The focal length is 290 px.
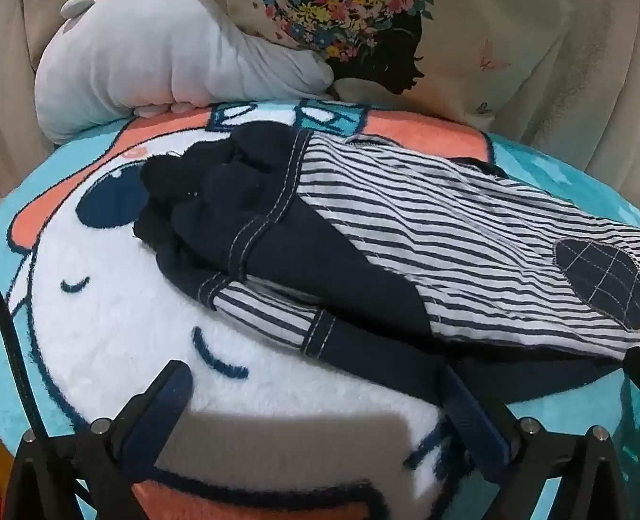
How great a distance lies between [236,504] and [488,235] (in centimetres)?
17.0

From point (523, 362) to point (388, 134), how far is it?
0.206 meters

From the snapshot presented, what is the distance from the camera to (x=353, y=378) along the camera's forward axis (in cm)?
10.5

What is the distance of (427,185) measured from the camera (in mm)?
160

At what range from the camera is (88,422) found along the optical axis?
0.083m

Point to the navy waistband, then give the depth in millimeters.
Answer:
[204, 200], 118 millimeters

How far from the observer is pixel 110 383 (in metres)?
0.096

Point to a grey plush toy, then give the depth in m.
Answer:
(161,62), 0.215 m

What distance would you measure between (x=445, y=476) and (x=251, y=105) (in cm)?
34.0

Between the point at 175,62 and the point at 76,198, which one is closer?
the point at 76,198

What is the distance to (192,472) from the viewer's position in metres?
0.078

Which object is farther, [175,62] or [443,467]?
[175,62]

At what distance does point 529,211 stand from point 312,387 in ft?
0.603

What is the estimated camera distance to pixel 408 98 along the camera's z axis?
25.4 centimetres

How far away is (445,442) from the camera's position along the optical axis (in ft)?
0.284

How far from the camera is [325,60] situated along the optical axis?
0.785ft

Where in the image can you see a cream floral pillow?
[365, 24]

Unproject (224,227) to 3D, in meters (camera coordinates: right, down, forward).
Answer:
(-0.038, -0.013, 0.112)

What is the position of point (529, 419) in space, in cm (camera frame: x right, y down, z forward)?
(6.2, 4.6, 5.9)

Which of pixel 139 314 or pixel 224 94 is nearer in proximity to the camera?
pixel 139 314

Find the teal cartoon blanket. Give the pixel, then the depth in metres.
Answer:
(95,319), 0.115 metres
